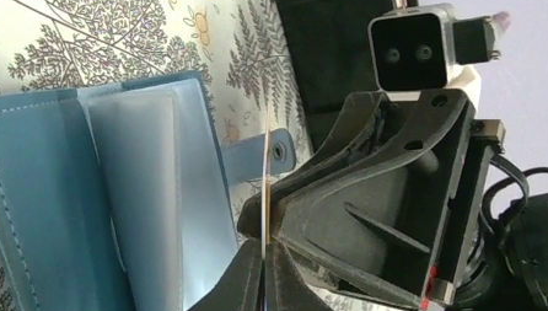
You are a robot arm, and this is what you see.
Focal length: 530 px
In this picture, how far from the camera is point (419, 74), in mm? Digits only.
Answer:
285
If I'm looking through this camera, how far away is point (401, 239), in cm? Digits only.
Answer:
21.4
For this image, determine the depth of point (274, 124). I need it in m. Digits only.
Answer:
0.340
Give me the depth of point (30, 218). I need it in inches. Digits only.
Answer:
5.2
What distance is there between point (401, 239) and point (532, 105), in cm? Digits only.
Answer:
62.4
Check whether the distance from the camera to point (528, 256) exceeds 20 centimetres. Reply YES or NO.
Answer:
YES
